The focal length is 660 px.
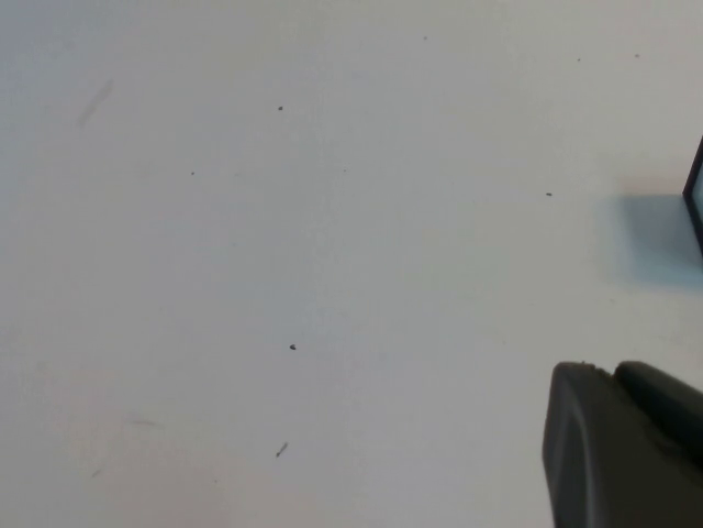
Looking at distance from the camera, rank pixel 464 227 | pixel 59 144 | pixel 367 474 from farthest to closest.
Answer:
pixel 59 144
pixel 464 227
pixel 367 474

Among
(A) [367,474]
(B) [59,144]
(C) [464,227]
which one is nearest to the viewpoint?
(A) [367,474]

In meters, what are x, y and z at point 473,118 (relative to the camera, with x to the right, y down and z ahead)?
(0.081, -0.098, 0.423)

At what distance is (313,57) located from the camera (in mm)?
505

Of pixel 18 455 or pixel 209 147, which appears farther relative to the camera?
pixel 209 147

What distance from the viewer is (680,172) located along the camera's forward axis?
36.1cm

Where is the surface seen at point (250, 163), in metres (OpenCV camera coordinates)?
(-0.061, -0.069, 0.420)

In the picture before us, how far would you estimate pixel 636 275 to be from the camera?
1.037ft

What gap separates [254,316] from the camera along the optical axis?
0.333 metres

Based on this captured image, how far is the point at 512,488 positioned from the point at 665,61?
0.327m

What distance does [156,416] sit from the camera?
11.75 inches

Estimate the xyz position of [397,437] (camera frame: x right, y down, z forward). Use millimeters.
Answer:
(21, 68, 275)

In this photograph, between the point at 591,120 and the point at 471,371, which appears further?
the point at 591,120

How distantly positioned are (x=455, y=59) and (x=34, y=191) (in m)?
0.298

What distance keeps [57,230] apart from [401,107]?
0.229m

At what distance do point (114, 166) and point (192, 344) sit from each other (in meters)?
0.170

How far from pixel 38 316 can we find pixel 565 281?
26.9 cm

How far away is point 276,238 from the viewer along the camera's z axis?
36.9 centimetres

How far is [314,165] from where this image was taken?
410mm

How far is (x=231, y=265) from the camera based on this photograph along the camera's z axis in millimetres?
359

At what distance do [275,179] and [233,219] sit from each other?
40 mm

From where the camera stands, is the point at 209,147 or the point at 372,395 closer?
the point at 372,395

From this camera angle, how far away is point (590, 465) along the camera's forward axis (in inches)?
3.17
